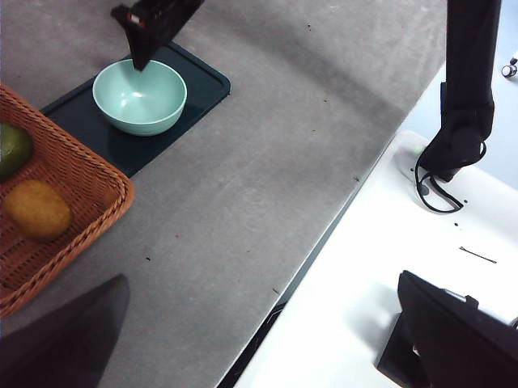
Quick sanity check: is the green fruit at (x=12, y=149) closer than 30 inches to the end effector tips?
yes
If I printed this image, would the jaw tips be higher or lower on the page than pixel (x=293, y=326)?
higher
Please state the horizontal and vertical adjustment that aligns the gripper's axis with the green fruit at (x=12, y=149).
11.5 inches left, 1.2 inches down
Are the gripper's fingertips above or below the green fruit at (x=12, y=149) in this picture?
below
